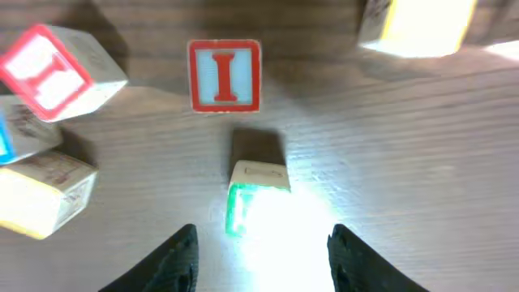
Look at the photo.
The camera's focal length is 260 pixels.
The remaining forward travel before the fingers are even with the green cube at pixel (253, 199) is 3cm.
